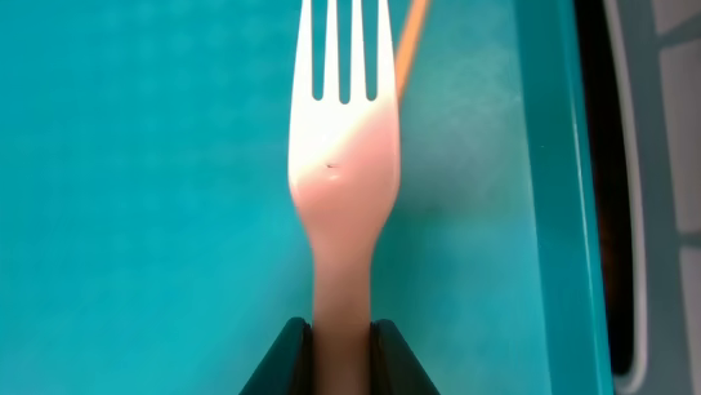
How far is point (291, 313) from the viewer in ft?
0.578

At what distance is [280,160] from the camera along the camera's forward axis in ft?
0.588

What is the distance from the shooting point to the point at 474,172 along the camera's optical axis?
0.167 metres

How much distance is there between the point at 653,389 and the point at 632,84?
9.0cm

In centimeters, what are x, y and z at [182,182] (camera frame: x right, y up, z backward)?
(-7.6, 0.7, -18.6)

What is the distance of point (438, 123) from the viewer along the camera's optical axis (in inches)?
6.67

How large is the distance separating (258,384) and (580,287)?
12.7cm

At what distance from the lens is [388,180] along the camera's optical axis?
0.099 metres

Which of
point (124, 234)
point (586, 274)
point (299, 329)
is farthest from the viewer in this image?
point (124, 234)

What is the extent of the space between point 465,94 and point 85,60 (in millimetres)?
179

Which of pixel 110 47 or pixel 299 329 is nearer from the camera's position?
pixel 299 329

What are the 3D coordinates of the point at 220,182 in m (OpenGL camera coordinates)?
(-0.057, 0.007, -0.183)

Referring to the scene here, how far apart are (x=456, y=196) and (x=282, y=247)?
0.075 metres

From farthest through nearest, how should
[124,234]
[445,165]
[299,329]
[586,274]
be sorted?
[124,234], [445,165], [586,274], [299,329]

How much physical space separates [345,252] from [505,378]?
0.356 ft

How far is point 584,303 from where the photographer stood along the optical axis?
14.8cm

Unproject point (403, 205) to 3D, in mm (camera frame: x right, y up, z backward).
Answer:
(22, -3, -171)

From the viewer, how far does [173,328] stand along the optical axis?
0.185 metres

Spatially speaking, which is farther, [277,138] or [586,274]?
[277,138]

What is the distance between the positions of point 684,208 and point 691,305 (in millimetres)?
25

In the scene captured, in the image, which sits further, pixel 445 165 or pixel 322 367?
pixel 445 165

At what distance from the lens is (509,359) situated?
16.3cm

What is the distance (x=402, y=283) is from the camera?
170 mm
